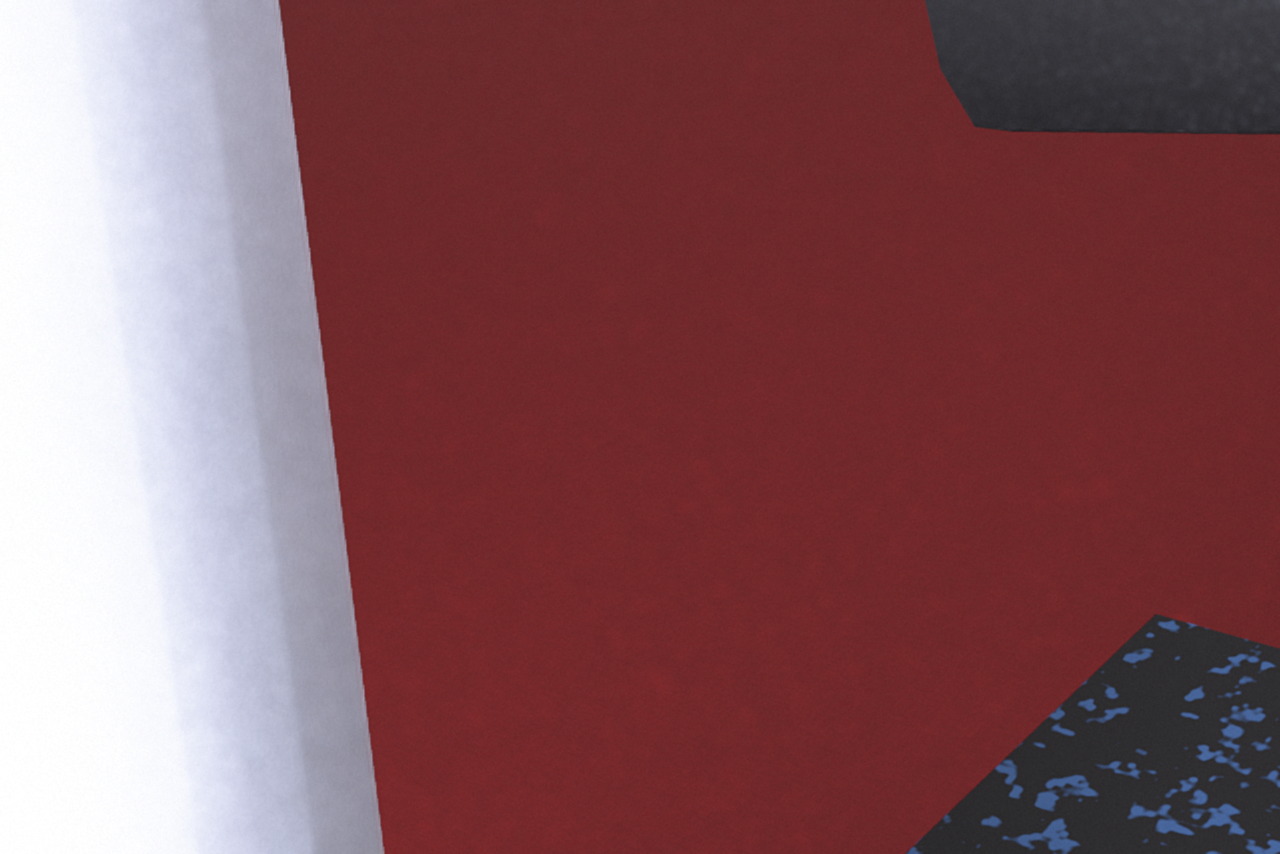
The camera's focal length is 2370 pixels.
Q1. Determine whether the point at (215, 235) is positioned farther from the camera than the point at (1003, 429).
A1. nope

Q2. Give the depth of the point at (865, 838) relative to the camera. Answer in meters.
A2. 1.83

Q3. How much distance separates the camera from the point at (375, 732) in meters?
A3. 2.07

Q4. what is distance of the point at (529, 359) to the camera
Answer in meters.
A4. 2.68

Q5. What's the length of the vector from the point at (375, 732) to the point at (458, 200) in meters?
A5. 1.22

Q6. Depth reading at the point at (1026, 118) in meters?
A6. 0.47

